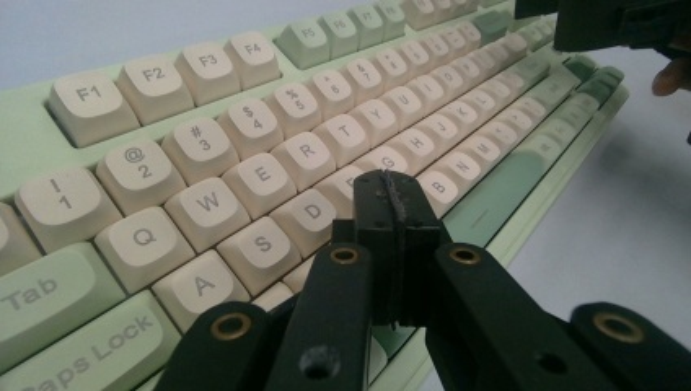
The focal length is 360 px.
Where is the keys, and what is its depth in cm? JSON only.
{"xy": [315, 217], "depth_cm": 10.9}
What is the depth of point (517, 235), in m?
0.14
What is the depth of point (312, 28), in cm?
15.0
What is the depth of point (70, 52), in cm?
15.5
